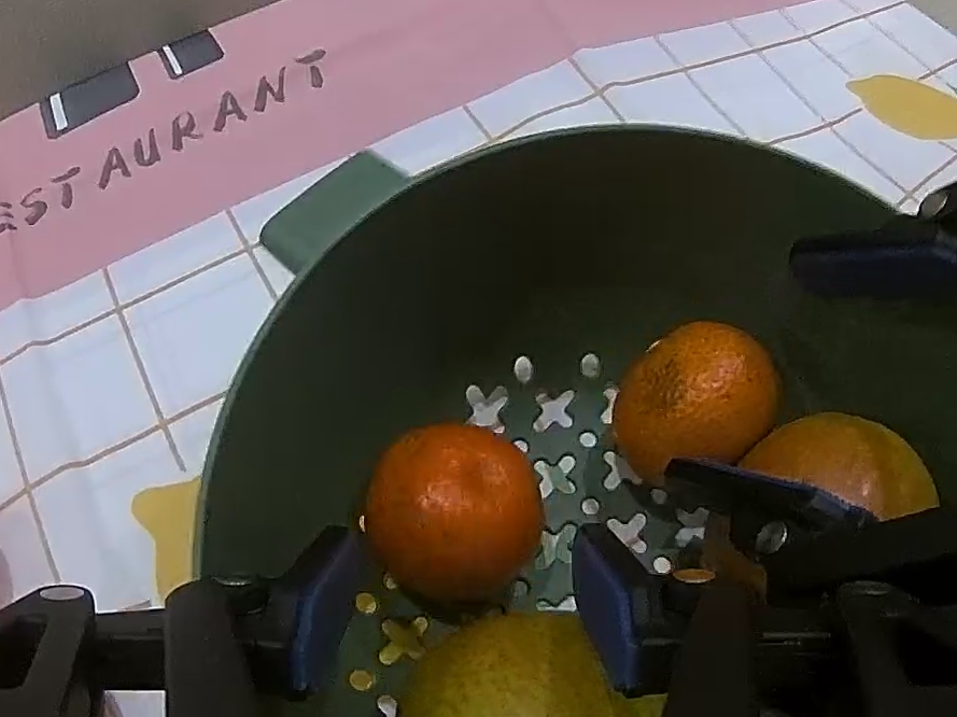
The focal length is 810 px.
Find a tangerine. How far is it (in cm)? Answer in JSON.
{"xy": [702, 394], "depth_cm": 19.5}
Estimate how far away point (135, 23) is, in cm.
32.4
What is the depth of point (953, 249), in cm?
14.3
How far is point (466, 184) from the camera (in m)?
0.176
